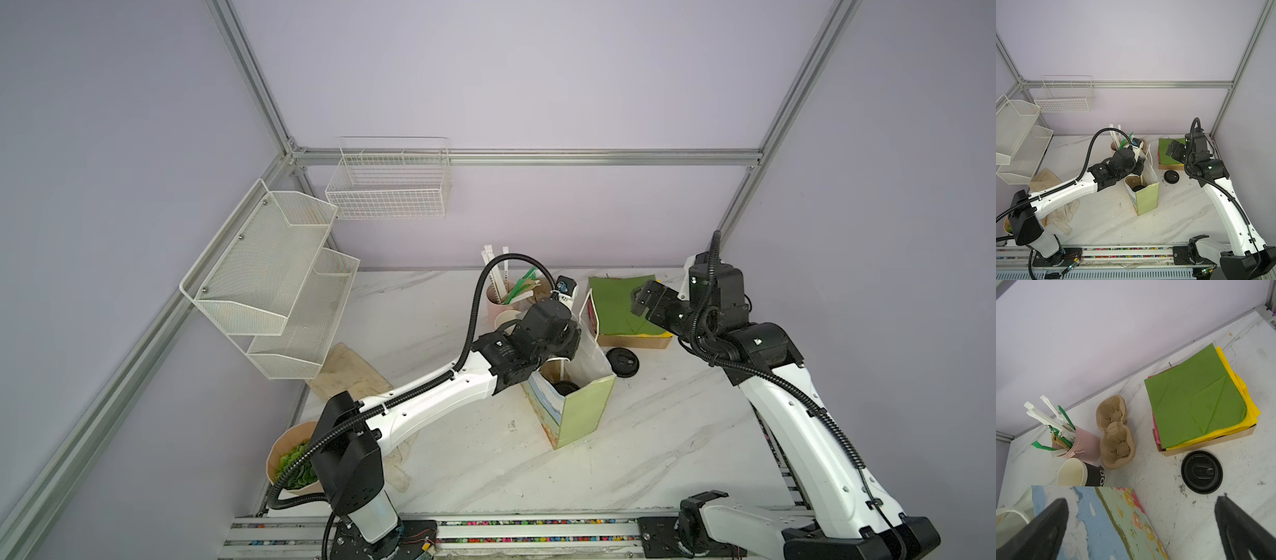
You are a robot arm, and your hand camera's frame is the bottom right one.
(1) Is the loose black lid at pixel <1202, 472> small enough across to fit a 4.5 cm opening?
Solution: No.
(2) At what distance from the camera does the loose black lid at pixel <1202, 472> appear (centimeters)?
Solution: Somewhere near 35.1 cm.
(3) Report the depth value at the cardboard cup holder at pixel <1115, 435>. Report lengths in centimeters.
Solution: Its depth is about 45.8 cm.
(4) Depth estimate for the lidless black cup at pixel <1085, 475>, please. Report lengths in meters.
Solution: It's 0.385 m away.
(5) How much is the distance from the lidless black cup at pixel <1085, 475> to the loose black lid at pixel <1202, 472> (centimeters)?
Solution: 27.4 cm
